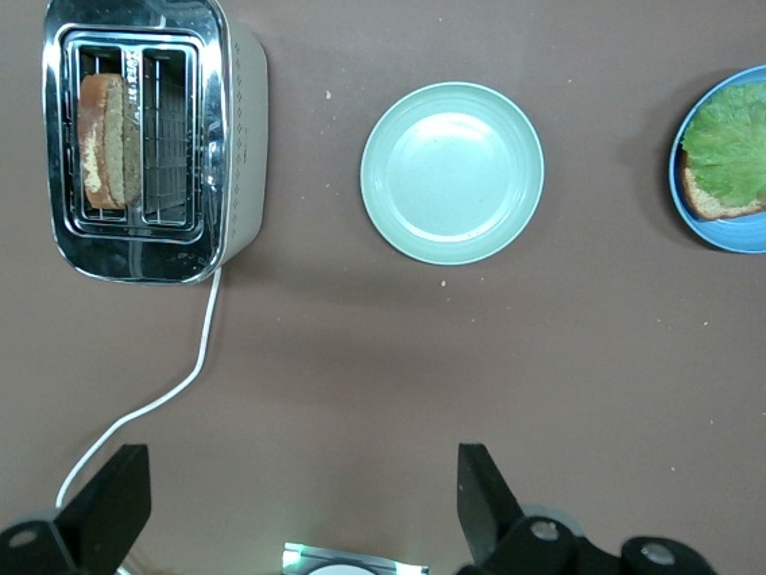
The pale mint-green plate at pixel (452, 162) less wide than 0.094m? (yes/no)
No
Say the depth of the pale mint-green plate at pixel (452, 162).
0.583m
